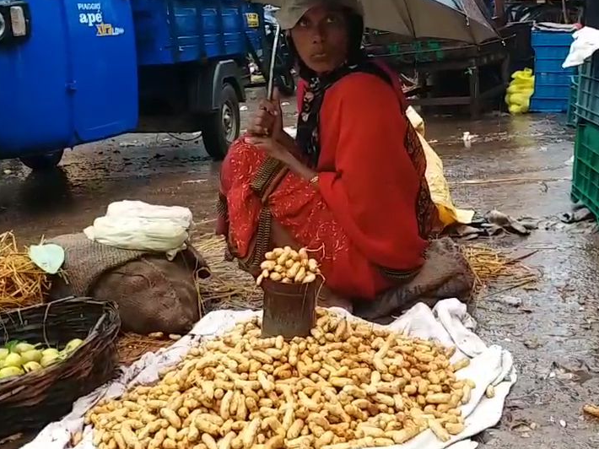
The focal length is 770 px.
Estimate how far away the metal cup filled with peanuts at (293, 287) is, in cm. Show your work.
Edge pixels: (289, 246), (289, 338)
Physical size ~ 33.4 cm
Size in the image = 338 - 246 = 92 px
Distance = focal length * physical size / size in the image = 770 * 33.4 / 92 = 279.5 cm
